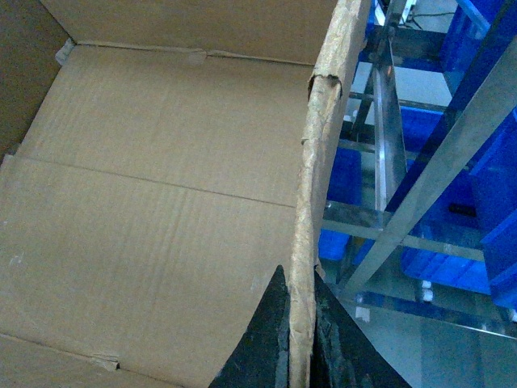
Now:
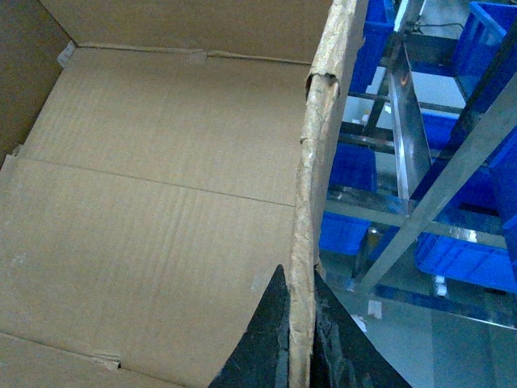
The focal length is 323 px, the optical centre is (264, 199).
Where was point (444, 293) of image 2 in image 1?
[430, 299]
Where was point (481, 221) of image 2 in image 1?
[460, 234]
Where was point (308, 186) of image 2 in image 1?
moved
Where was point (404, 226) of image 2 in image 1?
[379, 238]
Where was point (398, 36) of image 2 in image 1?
[384, 30]
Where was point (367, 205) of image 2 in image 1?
[340, 217]
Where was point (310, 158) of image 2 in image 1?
moved
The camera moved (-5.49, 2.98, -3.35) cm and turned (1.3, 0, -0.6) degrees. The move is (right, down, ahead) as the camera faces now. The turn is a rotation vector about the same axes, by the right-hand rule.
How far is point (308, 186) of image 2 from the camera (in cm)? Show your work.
In image 1: it moved, so can't triangulate
Depth ~ 7.6 cm
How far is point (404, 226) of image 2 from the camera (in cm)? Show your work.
In image 1: (379, 238)
Lens distortion: small
Without the rotation = (379, 238) rotated by (-1.3, 0, 0.6) degrees = (379, 247)
Parallax in x = 379 - 404 = -25 px
Pixels from centre = 379 - 264 = 115 px
Depth = (focal length * move right - pixels from centre * move ahead) / parallax = (323 * (-5.49) - 115 * (-3.35)) / (-25) = (-1773.27 - (-385.25)) / (-25) = -1388.02 / (-25) = 55.5 cm
